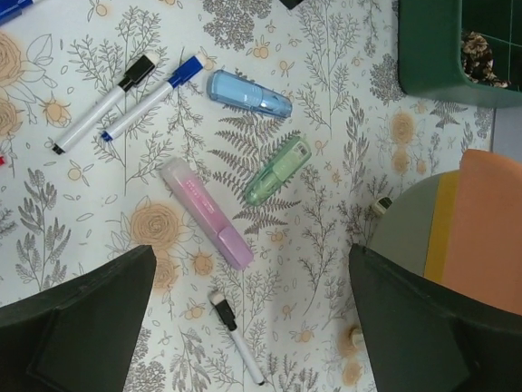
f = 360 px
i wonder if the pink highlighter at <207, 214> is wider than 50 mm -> No
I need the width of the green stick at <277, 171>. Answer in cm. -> 2.4
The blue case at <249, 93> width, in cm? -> 2.6
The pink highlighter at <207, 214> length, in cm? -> 11.7
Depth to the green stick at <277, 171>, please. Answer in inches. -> 13.6
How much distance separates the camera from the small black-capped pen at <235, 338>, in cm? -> 34.0
